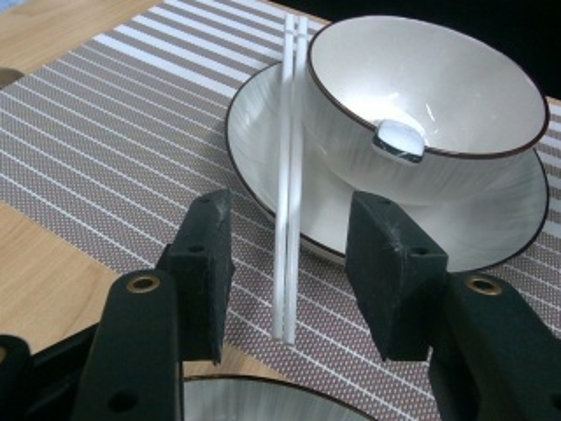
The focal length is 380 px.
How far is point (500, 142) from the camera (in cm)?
18.5
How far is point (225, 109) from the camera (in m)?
0.27
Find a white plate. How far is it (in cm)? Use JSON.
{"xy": [484, 227], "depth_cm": 20.5}
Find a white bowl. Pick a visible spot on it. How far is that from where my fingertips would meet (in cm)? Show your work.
Where the fingertips would meet: pixel (290, 218), depth ≈ 11.2 cm
White bowl: pixel (398, 69), depth ≈ 22.2 cm
Forward = object depth - fingertip depth = 22.2 - 11.2 = 11.0 cm
Right of the fingertips ≈ 7.3 cm
Down from the fingertips ≈ -8.5 cm
Total distance = sqrt(forward^2 + right^2 + down^2) = sqrt(11.0^2 + 7.3^2 + (-8.5)^2) = 15.7 cm
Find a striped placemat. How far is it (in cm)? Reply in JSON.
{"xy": [92, 144], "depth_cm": 23.8}
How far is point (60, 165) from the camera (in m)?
0.23
